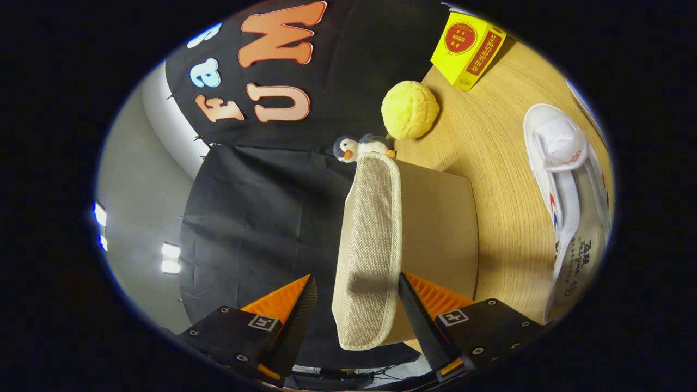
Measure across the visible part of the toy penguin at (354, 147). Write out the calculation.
Actual size ≈ 20.3 cm
Endpoints: (332, 150), (391, 144)
Apparent size = √((391 − 332)² + (150 − 144)²) = 59 px
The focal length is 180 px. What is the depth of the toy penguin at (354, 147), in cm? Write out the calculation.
Distance from the camera = focal length × actual size / apparent size = 180 × 20.3 / 59 = 61.9 cm
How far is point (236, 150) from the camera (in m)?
1.101
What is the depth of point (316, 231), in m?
0.998
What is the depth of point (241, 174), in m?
1.055
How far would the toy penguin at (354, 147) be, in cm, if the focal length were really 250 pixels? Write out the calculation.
Distance from the camera = focal length × actual size / apparent size = 250 × 20.3 / 59 = 86.0 cm
